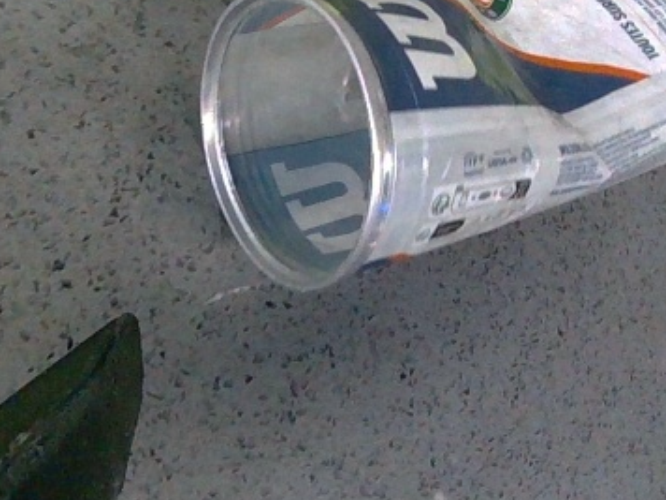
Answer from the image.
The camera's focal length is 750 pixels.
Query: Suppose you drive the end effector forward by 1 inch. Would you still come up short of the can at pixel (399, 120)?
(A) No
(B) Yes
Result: (B) Yes
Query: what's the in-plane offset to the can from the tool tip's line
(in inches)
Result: Left by 0.1 inches; up by 0.1 inches.
